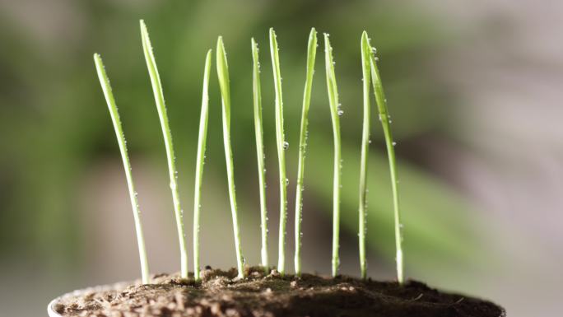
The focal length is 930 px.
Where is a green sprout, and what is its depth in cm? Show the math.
Pixel: (167, 146)
Endpoints: (142, 22), (187, 277)
Apparent size = √((187 − 142)² + (277 − 22)²) = 259 px
Actual size ≈ 7.3 cm
Depth = focal length × actual size ÷ apparent size = 930 × 7.3 ÷ 259 = 26.2 cm
